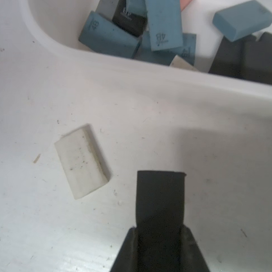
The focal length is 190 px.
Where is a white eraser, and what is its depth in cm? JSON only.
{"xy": [82, 161], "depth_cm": 14.3}
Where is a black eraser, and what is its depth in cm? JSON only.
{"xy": [160, 196], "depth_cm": 9.1}
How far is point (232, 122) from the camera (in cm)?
15.3
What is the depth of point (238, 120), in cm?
15.3
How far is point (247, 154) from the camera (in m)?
0.15
